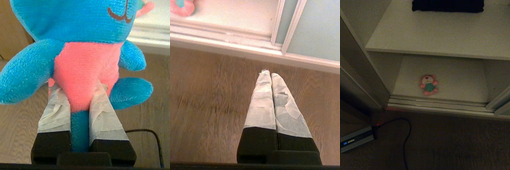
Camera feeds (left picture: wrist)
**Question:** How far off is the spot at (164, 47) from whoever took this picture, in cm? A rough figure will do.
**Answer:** 78 cm

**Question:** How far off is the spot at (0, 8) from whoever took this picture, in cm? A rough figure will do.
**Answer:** 39 cm

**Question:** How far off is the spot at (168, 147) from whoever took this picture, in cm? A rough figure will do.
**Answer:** 68 cm

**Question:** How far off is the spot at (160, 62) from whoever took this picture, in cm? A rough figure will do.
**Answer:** 81 cm

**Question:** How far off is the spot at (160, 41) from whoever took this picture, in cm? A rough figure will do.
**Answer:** 76 cm

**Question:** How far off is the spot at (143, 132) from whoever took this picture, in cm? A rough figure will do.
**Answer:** 69 cm

